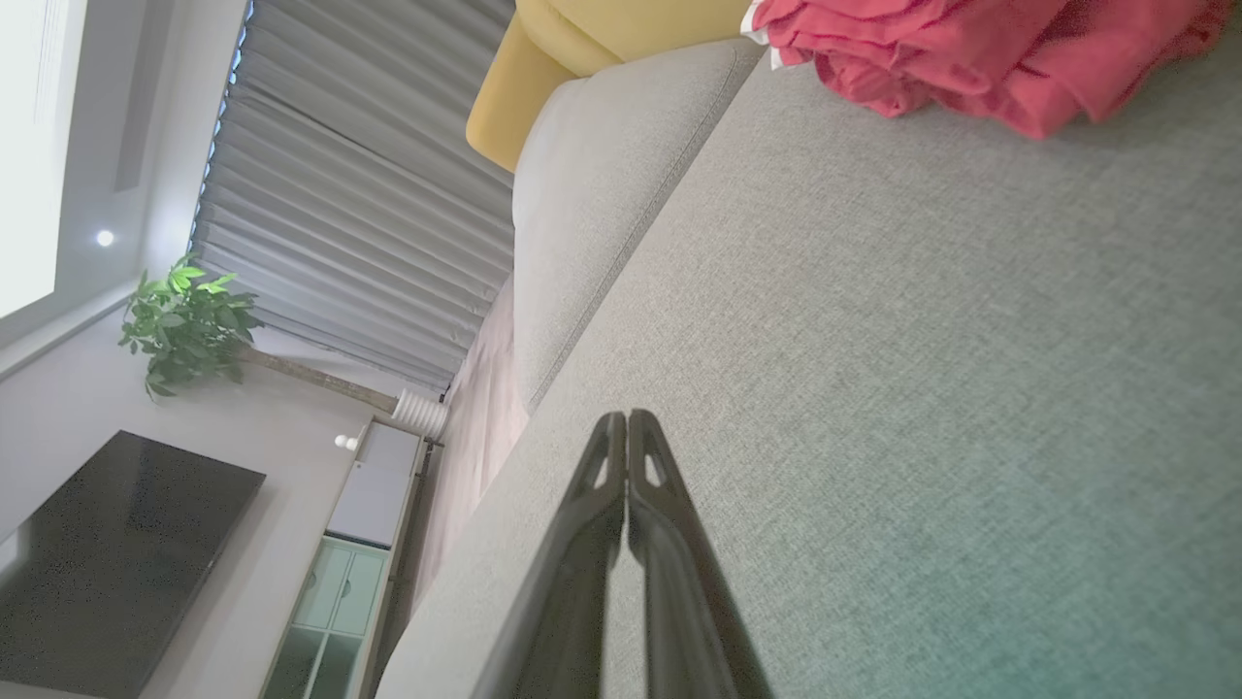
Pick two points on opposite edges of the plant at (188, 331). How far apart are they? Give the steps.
Real span ≈ 72.7 cm
Edge pixels: (174, 265), (199, 379)
Span in the image = √((199 - 174)² + (379 - 265)²) = 117 px
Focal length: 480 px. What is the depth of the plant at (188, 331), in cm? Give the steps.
Depth = focal length · real span / span in the image = 480 · 72.7 / 117 = 298.3 cm
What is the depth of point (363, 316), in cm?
373.5
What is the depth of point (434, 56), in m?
2.959
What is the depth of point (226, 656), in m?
1.977
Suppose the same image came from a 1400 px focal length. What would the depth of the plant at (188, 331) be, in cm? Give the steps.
Depth = focal length · real span / span in the image = 1400 · 72.7 / 117 = 869.9 cm
